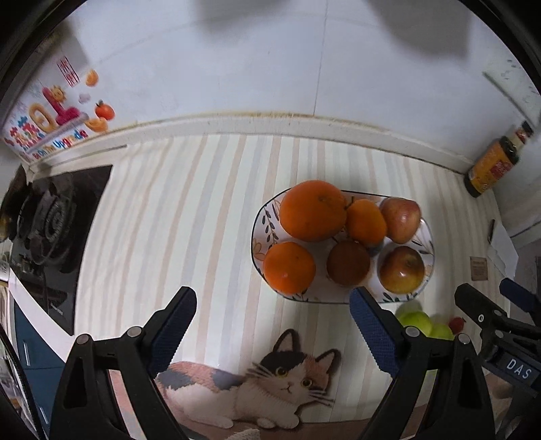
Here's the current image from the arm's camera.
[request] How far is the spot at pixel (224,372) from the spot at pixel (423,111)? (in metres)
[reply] About 0.512 metres.
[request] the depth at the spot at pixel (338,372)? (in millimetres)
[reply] About 223 millimetres.
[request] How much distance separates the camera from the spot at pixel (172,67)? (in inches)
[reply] About 8.8 inches.
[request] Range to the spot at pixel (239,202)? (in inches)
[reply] About 12.3 inches.
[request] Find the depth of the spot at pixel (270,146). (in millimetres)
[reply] About 348 millimetres.
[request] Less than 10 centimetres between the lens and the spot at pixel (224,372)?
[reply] No.
